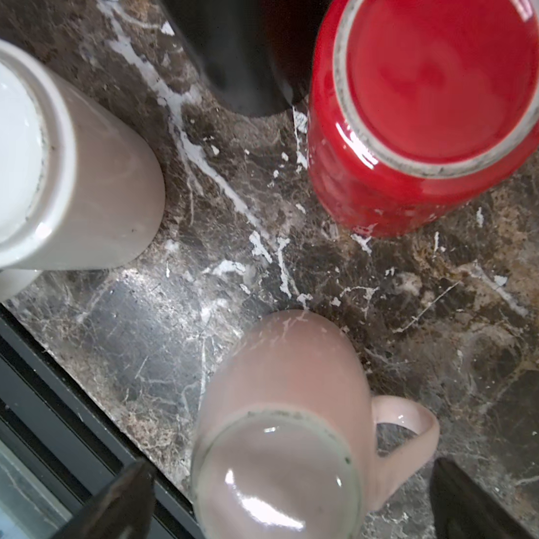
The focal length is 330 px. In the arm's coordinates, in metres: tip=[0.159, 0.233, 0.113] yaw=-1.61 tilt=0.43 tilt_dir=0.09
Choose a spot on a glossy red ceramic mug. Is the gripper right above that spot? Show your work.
Glossy red ceramic mug: at (438, 88)
Where the gripper would land: (301, 374)
Error right in the image ≈ 0.047 m
Error up in the image ≈ 0.112 m
Image right, in the arm's axes = (cos(yaw), sin(yaw)) = (cos(-1.61), sin(-1.61)) = (-0.039, -0.999)
Image up, in the arm's axes = (-sin(yaw), cos(yaw)) = (0.999, -0.039)
Move = error right × image right + error up × image up = 0.047 × (-0.039, -0.999) + 0.112 × (0.999, -0.039) = (0.110, -0.051) m
Target = tip + move = (0.159, 0.233) + (0.110, -0.051) = (0.269, 0.182) m
Length of the move = √(0.110² + (-0.051)²) = 0.121 m
Lined up (within 0.02 m)? 0.121 ≥ 0.02, so no
